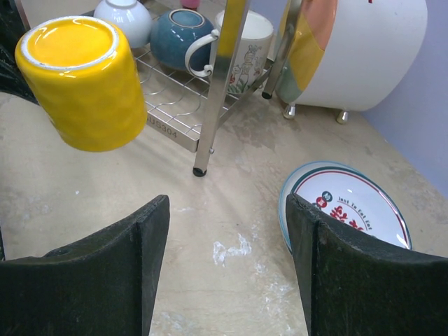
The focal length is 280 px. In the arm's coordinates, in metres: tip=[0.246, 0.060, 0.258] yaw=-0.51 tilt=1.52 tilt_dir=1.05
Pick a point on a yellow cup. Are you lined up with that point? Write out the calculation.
Yellow cup: pixel (75, 61)
Spot straight below the gripper: (193, 298)
Error right in the image ~ -0.112 m
Error up in the image ~ 0.107 m
Image right, in the arm's axes = (cos(yaw), sin(yaw)) = (cos(-0.51), sin(-0.51)) = (0.873, -0.488)
Image up, in the arm's axes = (-sin(yaw), cos(yaw)) = (0.488, 0.873)
Move = error right * image right + error up * image up = -0.112 * (0.873, -0.488) + 0.107 * (0.488, 0.873) = (-0.046, 0.148) m
New position = tip + move = (0.246, 0.060) + (-0.046, 0.148) = (0.200, 0.208) m
Distance to move = sqrt((-0.046)**2 + 0.148**2) = 0.155 m
Lined up (within 0.02 m)? 0.155 >= 0.02, so no
